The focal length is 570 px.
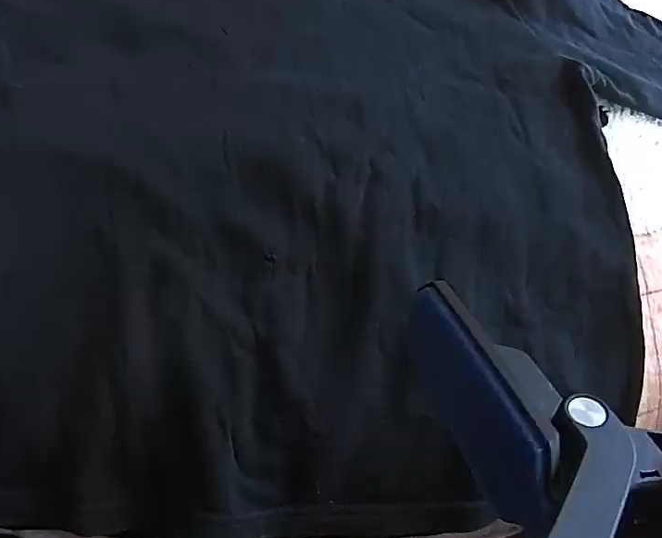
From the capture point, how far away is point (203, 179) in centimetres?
26.6

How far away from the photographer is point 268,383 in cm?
25.2

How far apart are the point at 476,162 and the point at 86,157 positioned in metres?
0.211

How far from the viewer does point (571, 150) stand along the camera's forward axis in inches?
13.27

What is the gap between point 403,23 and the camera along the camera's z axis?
350 millimetres

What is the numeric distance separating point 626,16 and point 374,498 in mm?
433

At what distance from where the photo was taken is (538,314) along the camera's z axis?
30.1 centimetres

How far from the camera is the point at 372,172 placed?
0.293 meters

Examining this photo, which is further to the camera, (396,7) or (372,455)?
(396,7)

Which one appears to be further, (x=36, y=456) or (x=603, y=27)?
(x=603, y=27)

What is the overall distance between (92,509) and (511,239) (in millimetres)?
248

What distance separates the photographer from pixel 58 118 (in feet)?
0.828

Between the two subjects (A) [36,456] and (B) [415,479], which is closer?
(A) [36,456]

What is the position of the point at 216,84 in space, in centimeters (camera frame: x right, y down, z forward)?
(-6.0, -9.9, 29.0)

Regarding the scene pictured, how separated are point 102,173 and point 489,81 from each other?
0.799ft

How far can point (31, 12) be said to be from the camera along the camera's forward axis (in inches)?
10.65

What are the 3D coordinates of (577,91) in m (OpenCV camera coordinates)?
(0.172, -0.106, 0.349)

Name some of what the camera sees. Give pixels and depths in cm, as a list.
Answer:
- black sweater [246,137]: 28.2 cm
